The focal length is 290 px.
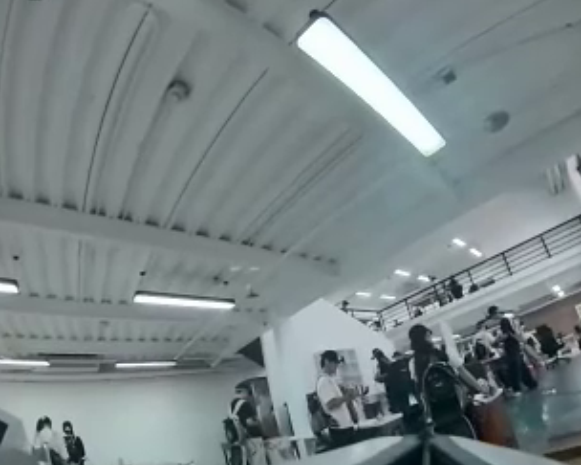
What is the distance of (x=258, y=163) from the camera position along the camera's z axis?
7.666 feet

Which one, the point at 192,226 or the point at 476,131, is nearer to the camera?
the point at 476,131

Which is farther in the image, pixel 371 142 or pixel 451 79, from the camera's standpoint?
pixel 371 142

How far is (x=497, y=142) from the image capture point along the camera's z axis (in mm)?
2143

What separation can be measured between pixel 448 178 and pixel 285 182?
1.536 meters

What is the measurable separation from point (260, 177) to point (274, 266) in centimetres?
130.8

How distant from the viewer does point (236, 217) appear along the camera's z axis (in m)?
2.850

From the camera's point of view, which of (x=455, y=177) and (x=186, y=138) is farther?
(x=455, y=177)

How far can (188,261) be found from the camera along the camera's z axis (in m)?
3.366

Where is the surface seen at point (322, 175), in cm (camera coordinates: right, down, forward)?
(24.5, -47.7, 249.4)

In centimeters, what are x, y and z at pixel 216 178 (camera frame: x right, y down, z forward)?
(-57.0, -41.0, 242.7)

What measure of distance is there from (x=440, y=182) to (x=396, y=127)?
3.488ft

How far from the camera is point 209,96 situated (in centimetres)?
184.0

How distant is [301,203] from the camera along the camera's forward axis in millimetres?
2781

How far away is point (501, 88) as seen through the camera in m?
1.706

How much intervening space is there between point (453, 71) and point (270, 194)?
170.2 cm

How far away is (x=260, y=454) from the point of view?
3.538 m

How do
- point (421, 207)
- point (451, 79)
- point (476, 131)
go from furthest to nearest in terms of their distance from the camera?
point (421, 207)
point (476, 131)
point (451, 79)

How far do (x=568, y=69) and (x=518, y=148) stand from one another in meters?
0.884

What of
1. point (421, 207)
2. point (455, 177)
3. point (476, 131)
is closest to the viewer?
point (476, 131)

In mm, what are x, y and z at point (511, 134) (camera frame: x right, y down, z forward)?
(1828, -991, 2061)

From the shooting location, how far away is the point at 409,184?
2.628 metres

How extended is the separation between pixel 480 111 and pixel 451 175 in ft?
2.515
